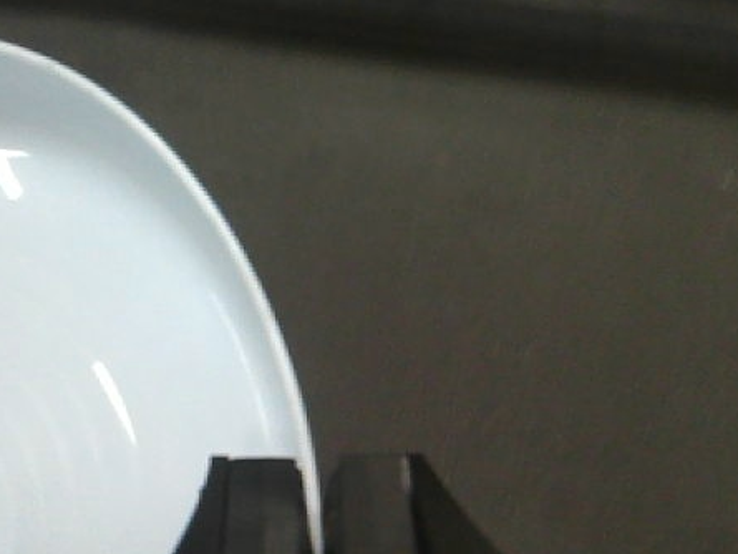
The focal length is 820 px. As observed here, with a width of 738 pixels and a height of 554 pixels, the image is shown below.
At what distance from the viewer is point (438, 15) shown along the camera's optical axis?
0.910 meters

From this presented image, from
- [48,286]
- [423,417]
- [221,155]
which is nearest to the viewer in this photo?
[48,286]

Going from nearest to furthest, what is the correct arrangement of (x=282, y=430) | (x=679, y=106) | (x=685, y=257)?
(x=282, y=430)
(x=685, y=257)
(x=679, y=106)

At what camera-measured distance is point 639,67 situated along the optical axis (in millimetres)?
888

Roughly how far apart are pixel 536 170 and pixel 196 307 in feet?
2.068

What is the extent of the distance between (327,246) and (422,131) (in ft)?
0.711

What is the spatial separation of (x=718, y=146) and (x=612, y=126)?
0.317 feet

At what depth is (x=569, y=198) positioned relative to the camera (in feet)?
2.360

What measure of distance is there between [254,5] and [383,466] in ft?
3.018

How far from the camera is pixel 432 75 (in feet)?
2.972

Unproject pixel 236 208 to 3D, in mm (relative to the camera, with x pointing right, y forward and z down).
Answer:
(-110, 676, -57)

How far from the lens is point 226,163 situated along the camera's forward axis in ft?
2.413

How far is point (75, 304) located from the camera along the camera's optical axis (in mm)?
167

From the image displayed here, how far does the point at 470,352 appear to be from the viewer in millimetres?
551

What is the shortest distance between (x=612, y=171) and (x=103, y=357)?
2.179ft

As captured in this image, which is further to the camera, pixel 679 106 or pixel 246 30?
pixel 246 30

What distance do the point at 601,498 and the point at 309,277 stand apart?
25.4 cm

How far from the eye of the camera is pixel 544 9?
878 millimetres

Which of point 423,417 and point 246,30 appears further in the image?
point 246,30

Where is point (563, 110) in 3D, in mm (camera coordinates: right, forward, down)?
(195, 853, -169)

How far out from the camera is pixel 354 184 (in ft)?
2.358

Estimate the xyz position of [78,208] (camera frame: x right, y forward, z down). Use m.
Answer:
(-0.061, 0.170, -0.015)

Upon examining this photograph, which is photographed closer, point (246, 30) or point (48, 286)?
point (48, 286)
